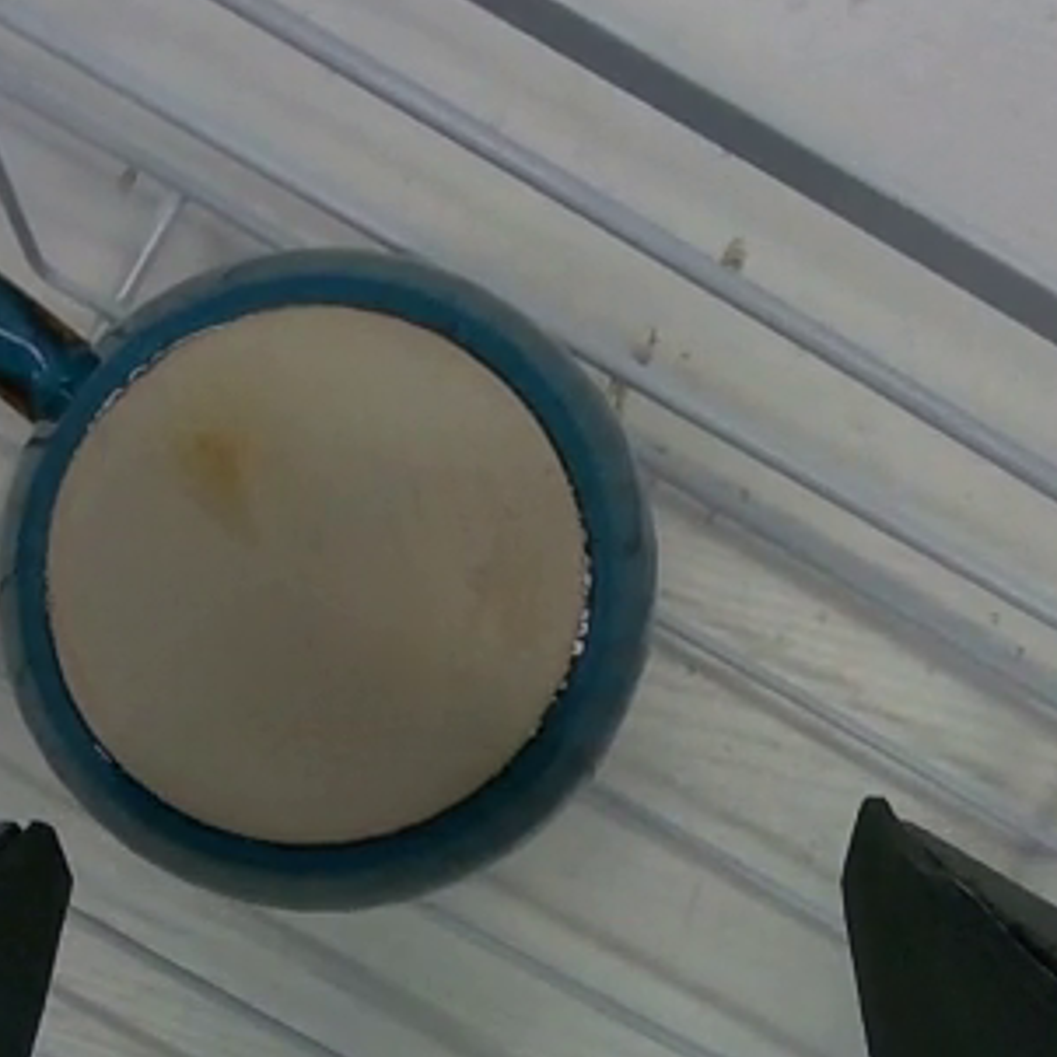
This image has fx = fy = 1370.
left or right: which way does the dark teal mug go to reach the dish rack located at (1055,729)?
Right.
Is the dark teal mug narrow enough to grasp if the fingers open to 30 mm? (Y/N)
N.
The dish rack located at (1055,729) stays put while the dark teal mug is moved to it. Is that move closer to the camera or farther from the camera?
Farther.
